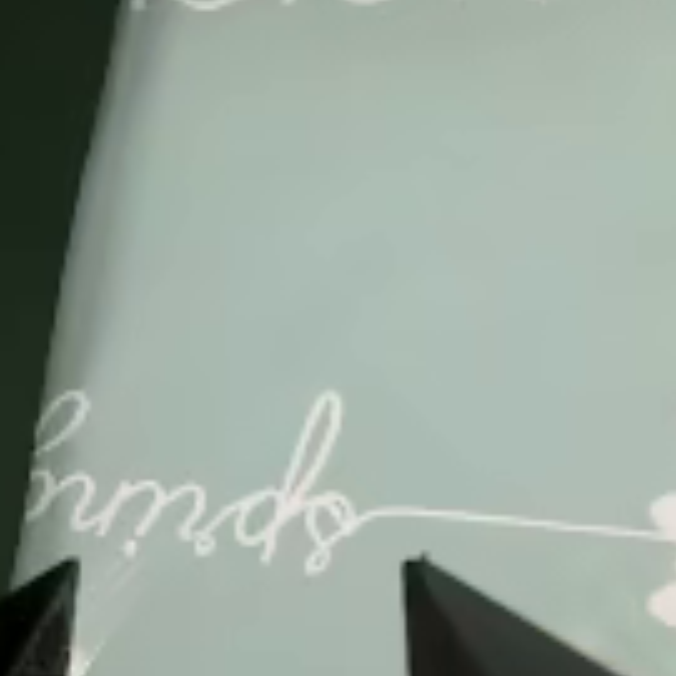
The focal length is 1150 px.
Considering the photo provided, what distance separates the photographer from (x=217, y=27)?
252 mm

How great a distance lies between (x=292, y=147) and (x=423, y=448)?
0.241 feet

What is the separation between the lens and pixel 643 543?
10.03 inches

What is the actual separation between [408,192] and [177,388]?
0.240ft

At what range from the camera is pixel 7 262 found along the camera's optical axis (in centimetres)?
27.8

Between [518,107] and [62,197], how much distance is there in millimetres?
107

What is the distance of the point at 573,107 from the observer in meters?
0.239

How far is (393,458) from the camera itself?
265 mm

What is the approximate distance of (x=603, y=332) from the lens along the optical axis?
0.247m

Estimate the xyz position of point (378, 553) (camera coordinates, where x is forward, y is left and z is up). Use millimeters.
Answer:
(272, -9, -51)

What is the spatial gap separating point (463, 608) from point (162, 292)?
4.96 inches

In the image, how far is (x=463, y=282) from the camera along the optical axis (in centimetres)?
25.2

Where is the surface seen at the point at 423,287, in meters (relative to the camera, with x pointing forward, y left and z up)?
(0.255, -0.018, 0.011)

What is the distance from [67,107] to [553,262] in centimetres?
11.6

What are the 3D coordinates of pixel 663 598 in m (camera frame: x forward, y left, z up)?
(0.256, -0.070, -0.057)

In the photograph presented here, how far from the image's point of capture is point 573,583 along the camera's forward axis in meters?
0.261

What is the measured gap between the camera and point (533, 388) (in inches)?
9.98

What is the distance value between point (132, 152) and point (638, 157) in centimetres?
11.0
